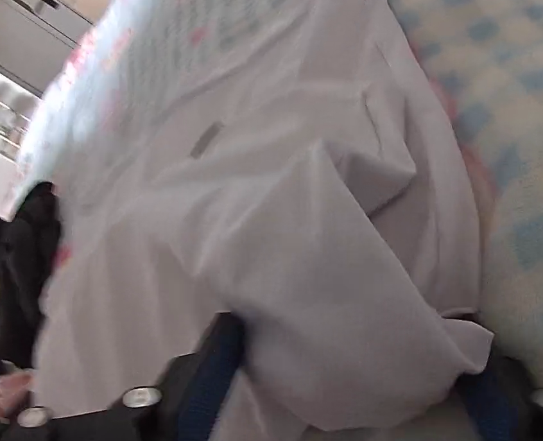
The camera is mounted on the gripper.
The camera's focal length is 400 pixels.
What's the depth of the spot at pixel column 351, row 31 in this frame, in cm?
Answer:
about 19.6 centimetres
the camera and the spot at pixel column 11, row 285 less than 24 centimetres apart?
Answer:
no
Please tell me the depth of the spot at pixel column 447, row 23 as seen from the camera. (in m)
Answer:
about 0.159 metres
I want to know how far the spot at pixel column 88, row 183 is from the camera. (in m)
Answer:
about 0.490 metres
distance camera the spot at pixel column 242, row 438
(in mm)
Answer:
about 131 millimetres
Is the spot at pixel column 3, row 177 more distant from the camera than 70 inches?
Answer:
yes
